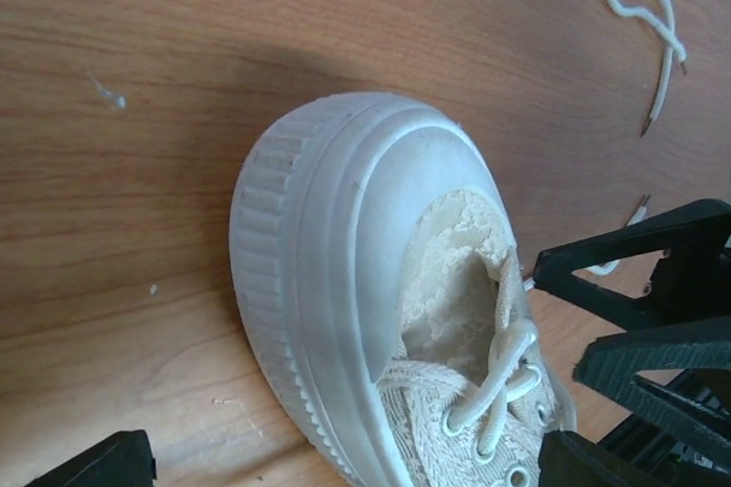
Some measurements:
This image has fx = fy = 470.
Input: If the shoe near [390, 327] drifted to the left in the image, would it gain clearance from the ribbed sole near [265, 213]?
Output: no
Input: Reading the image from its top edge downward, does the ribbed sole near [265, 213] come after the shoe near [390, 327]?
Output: no
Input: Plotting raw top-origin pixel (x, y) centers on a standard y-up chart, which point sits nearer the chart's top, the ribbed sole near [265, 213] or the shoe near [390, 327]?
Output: the shoe
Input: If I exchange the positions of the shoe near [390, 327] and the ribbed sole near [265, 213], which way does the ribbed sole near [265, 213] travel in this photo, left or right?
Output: right
